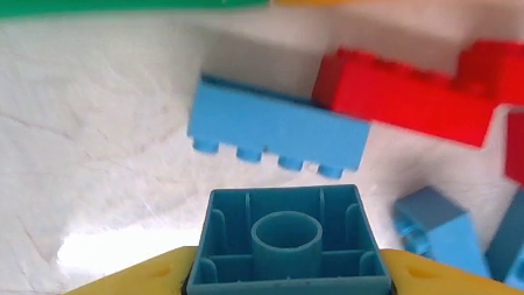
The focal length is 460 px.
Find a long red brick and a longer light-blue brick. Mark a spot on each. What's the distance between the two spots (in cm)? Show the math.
Long red brick: at (404, 98), depth ≈ 16.7 cm
Longer light-blue brick: at (276, 130), depth ≈ 16.0 cm
Gap across the image ≈ 4.8 cm
Depth gap = 16.7 - 16.0 = 0.7 cm
Total distance = sqrt(gap across the image^2 + depth gap^2) = sqrt(4.8^2 + 0.7^2) = 4.9 cm
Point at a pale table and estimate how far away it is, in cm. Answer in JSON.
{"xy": [37, 159], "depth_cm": 17.7}
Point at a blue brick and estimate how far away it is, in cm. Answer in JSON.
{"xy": [291, 269], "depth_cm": 7.8}
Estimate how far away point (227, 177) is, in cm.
19.2
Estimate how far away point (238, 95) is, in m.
0.155
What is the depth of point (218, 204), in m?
0.097
